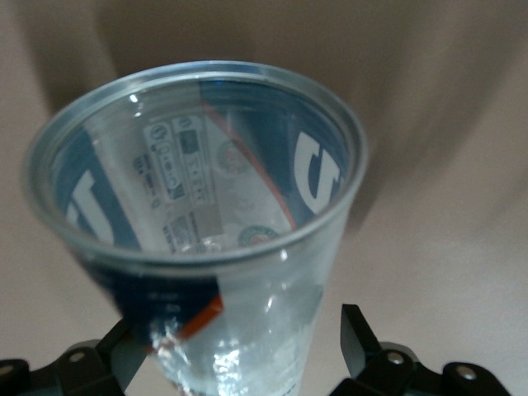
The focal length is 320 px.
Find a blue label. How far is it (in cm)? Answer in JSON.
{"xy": [276, 136], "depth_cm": 13.2}
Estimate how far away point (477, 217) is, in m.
0.168
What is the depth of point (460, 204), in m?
0.159
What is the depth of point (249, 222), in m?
0.164
